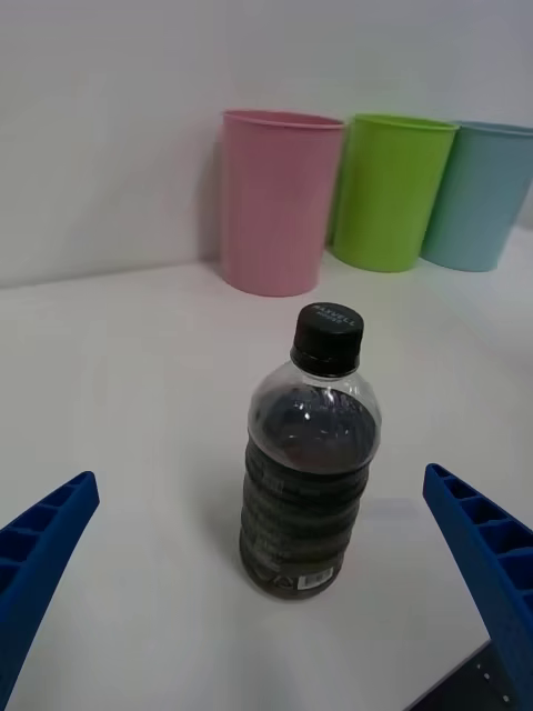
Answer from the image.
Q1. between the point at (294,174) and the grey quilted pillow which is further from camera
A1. not in frame

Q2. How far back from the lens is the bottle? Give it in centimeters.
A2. 20.3 centimeters

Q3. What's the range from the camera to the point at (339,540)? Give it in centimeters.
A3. 24.1 centimeters

